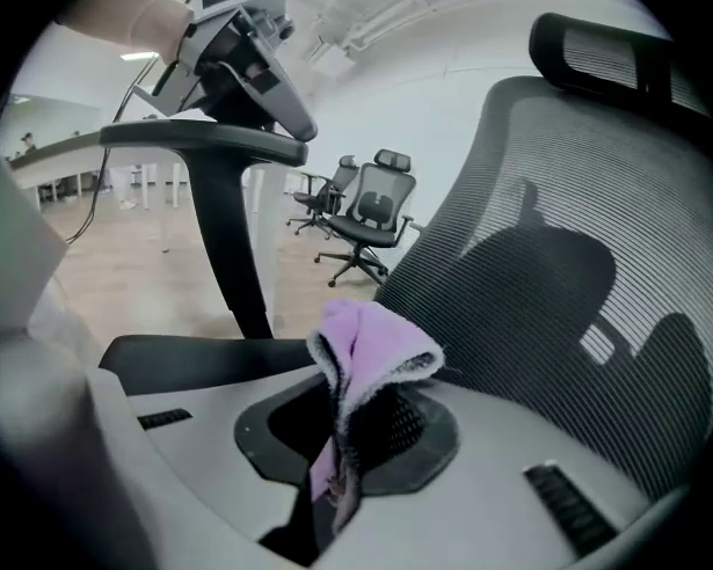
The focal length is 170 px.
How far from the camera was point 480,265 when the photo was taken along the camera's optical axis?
156 millimetres

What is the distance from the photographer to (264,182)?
0.33 m

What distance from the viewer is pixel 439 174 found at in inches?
45.90

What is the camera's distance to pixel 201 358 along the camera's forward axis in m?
0.17

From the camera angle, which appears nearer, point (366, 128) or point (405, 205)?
point (405, 205)

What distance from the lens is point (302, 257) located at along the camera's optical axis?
5.061 feet

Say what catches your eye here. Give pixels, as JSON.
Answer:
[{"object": "lilac fleecy cloth", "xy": [368, 344]}, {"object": "grey mesh backrest", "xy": [565, 273]}, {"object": "black armrest", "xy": [206, 141]}]

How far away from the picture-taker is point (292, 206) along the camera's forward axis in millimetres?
3354

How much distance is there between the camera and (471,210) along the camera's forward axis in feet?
0.57

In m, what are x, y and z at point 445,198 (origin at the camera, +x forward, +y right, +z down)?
(0.196, 0.113, -0.109)

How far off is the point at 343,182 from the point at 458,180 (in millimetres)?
2184

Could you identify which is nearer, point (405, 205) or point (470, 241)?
point (470, 241)

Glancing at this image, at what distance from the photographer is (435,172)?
1.19 meters

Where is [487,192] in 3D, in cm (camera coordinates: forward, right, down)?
(16.0, 15.1, -10.5)

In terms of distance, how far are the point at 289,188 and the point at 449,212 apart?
5.05m

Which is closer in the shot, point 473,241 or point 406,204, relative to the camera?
point 473,241

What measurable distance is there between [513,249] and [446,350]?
0.12 meters

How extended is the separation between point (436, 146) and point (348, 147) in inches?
57.15
